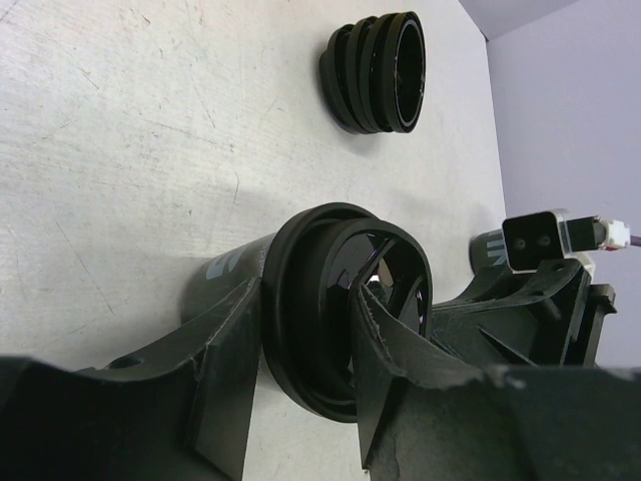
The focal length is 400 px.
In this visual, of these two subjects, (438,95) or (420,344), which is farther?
(438,95)

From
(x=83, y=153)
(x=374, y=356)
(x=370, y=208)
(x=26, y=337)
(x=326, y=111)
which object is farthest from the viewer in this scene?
(x=370, y=208)

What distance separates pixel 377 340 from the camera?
0.090 m

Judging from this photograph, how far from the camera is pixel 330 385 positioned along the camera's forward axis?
0.450 feet

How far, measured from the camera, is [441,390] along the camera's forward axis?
4.1cm

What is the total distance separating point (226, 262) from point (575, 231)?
0.237 metres

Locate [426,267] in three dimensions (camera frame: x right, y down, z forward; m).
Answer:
(0.047, 0.010, 0.173)

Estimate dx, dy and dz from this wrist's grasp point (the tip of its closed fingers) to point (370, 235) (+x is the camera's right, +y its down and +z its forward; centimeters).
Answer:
(2.6, -2.1, 1.1)

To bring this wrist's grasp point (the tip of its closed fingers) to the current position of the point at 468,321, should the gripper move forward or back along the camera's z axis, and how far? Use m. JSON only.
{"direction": "forward", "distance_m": 0.035}

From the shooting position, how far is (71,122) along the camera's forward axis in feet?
0.587

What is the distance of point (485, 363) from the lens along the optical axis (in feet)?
0.593

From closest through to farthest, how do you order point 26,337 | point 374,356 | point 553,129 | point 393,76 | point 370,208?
1. point 374,356
2. point 26,337
3. point 393,76
4. point 370,208
5. point 553,129

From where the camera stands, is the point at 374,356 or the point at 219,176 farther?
the point at 219,176

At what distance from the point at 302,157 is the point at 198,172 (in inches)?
3.66

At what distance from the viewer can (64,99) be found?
17.8 cm

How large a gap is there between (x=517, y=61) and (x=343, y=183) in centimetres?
62.3

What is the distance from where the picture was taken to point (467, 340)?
0.593 ft

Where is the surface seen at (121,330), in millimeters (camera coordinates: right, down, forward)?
(-93, 40, 184)

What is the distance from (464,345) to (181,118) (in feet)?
0.627

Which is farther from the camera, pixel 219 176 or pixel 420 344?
pixel 219 176

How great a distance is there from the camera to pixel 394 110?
0.297m

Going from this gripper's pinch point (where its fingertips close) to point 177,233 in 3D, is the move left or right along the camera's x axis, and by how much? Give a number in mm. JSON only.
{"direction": "left", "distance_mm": 71}

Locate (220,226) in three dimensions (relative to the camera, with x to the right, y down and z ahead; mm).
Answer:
(-58, -11, 234)

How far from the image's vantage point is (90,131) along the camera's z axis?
18.5 centimetres

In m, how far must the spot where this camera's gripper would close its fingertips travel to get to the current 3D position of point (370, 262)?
0.028

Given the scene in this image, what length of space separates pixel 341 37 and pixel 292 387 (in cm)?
27.5

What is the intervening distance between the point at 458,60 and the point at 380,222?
1.811 ft
